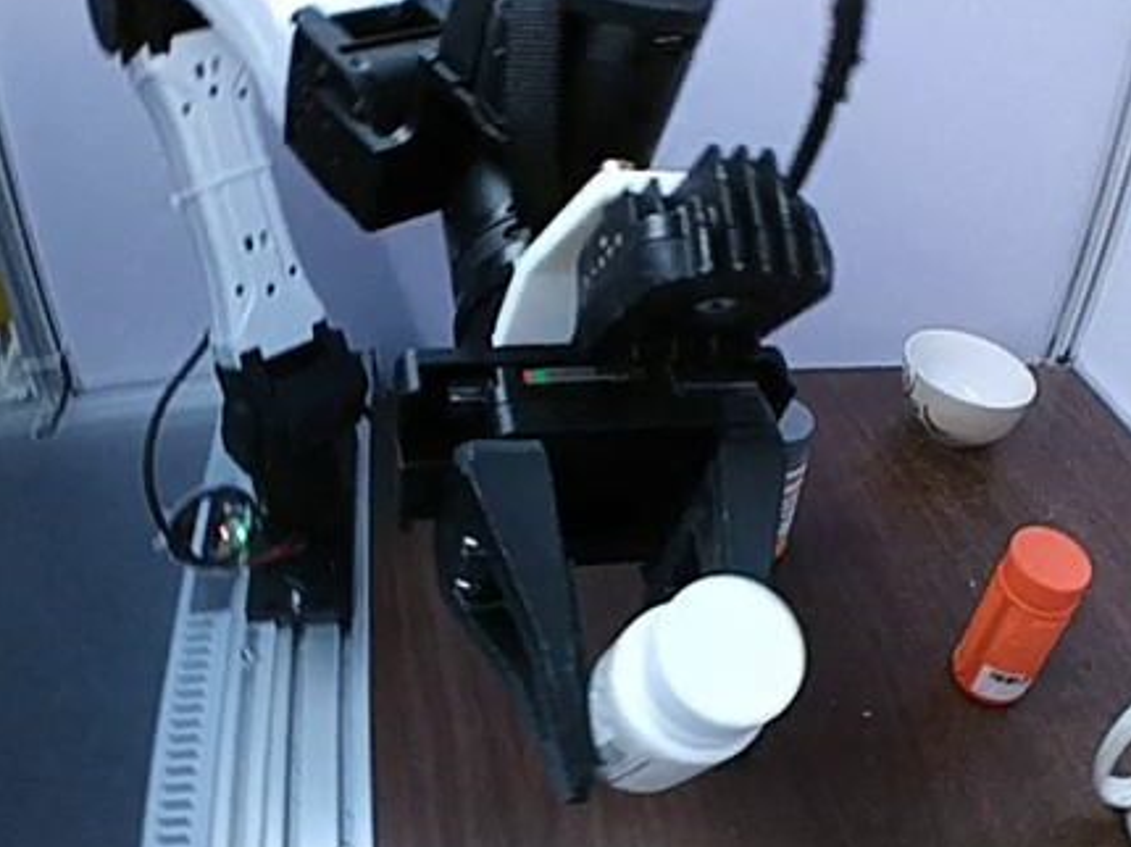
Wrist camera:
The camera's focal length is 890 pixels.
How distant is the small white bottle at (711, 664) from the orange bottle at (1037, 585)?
37.0 centimeters
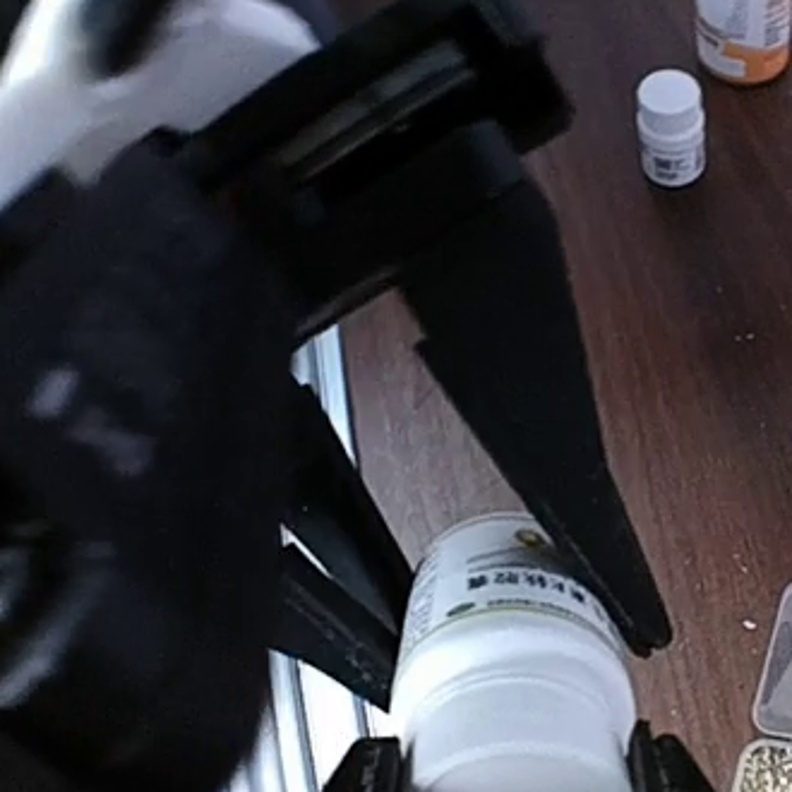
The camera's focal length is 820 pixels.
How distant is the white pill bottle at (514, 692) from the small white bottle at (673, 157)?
34.1 centimeters
